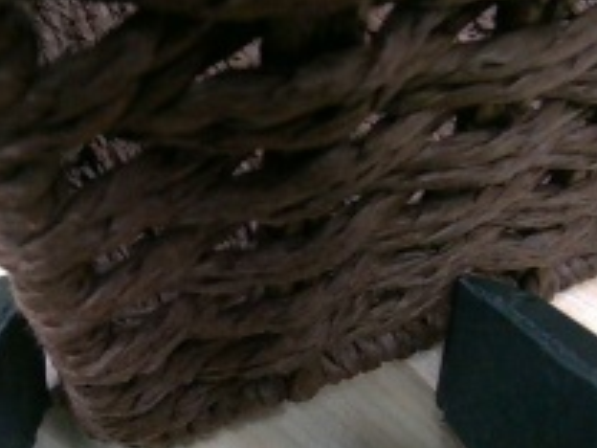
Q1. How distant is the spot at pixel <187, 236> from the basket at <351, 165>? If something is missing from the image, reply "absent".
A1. about 17 mm

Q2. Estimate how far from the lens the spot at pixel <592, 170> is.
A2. about 84 mm

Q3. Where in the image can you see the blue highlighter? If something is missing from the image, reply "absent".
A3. absent

